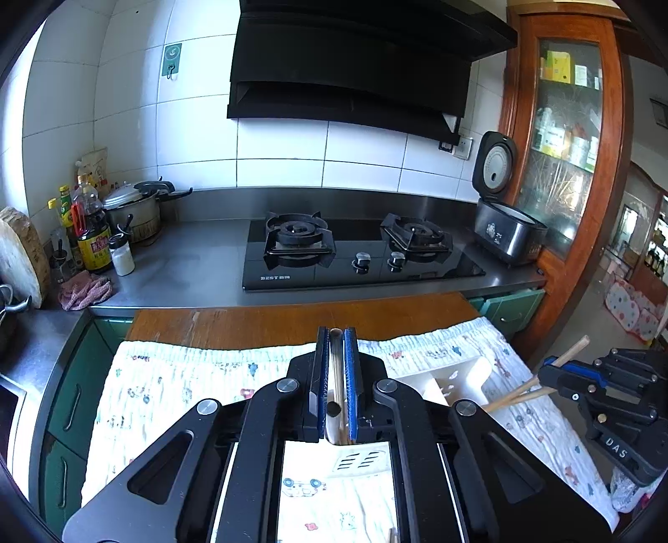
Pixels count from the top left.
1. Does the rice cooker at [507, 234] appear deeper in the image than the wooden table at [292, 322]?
Yes
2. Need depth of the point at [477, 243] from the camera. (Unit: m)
I'd estimate 0.988 meters.
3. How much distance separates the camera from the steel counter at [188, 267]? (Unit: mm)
Maybe 610 millimeters.
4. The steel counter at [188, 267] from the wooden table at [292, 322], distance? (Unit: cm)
Just about 35.5 centimeters.
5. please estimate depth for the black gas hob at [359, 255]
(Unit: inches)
Close to 27.7 inches.
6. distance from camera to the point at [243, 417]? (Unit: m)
It's about 0.065 meters away.
